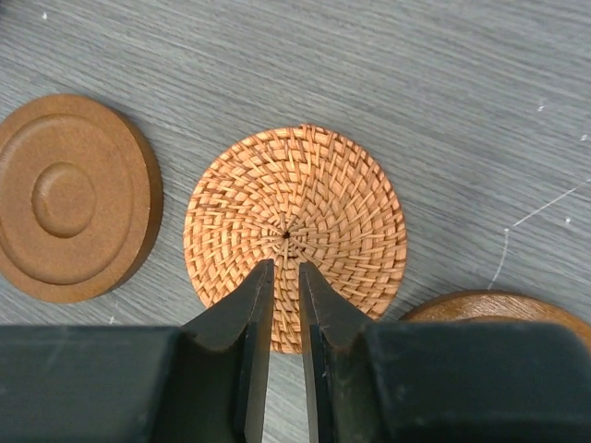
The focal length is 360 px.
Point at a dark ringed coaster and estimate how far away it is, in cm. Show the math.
Location: (75, 197)
Edges: (81, 97), (81, 300)
Apparent span = 300 - 97 = 203 px
Real span ≈ 10.4 cm
Depth = focal length × real span / apparent span = 360 × 10.4 / 203 = 18.4 cm
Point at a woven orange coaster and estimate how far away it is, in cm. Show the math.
Location: (314, 185)
Edges: (191, 281), (393, 191)
Apparent span = √((393 - 191)² + (281 - 191)²) = 221 px
Real span ≈ 10.5 cm
Depth = focal length × real span / apparent span = 360 × 10.5 / 221 = 17.1 cm
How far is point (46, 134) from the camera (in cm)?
19.1
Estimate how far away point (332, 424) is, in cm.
6.1
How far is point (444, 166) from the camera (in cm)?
16.0
